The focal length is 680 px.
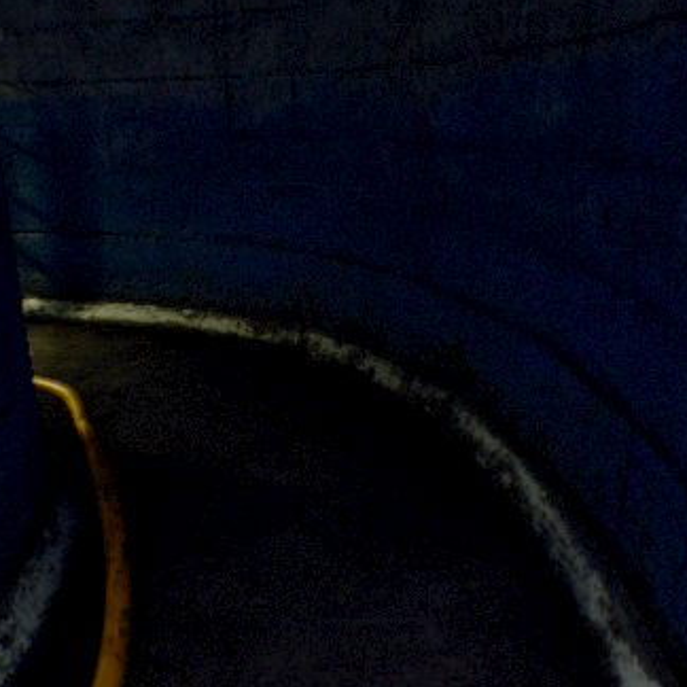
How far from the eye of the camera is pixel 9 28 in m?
4.18

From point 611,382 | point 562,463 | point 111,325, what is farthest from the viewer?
point 111,325

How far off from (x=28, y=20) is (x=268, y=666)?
13.6 ft

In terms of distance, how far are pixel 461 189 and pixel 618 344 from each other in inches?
47.9

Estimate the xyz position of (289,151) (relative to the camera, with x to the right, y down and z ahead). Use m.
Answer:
(-0.32, -1.10, 3.84)

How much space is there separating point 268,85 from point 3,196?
2.12 metres

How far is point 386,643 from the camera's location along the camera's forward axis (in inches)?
74.9

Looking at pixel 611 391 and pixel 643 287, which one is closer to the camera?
pixel 643 287

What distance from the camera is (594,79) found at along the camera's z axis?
1.99m

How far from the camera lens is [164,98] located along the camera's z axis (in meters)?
4.13

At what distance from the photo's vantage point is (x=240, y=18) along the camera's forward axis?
377 centimetres

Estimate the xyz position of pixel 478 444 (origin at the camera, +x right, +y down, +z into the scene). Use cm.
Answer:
(55, 41, 287)

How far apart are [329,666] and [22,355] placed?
1310 mm

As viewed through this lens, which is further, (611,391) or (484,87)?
(484,87)

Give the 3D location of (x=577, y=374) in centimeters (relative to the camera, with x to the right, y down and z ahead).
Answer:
(73, 9, 217)

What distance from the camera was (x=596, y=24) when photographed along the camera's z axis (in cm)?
196

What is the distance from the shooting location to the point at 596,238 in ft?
6.59

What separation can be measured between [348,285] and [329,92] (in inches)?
40.5

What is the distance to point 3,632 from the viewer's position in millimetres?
1762

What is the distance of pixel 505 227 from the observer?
262 centimetres

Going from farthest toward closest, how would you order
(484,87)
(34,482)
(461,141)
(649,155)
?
1. (461,141)
2. (484,87)
3. (34,482)
4. (649,155)

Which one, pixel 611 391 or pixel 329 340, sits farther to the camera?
pixel 329 340

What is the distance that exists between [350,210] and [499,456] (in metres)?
1.59
